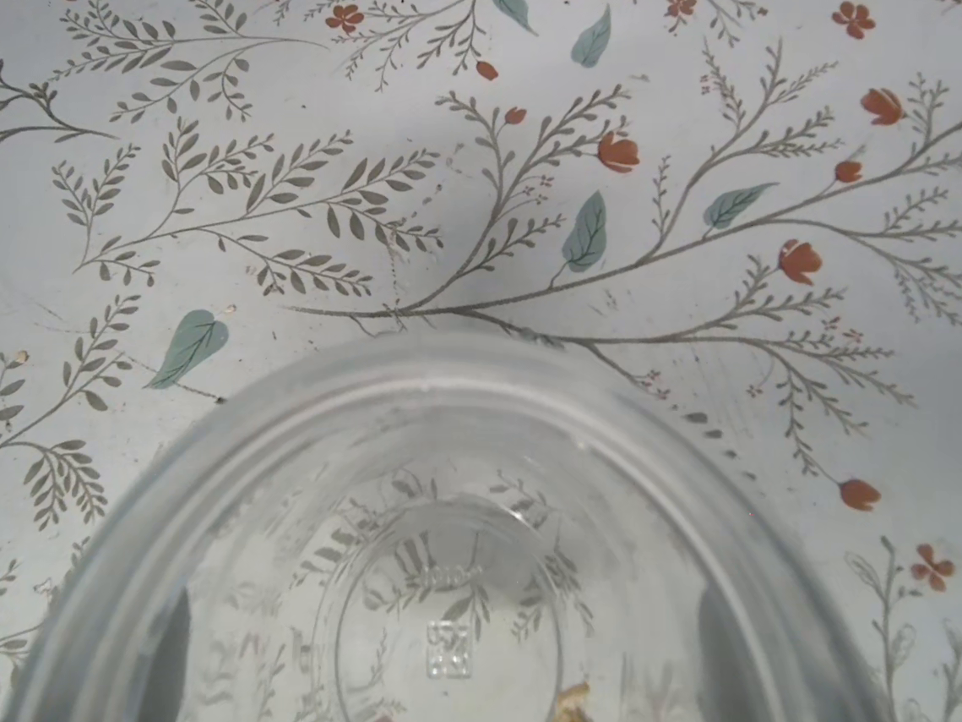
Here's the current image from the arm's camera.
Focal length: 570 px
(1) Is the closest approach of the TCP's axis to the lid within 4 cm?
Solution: no
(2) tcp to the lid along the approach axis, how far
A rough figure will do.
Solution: 6 cm
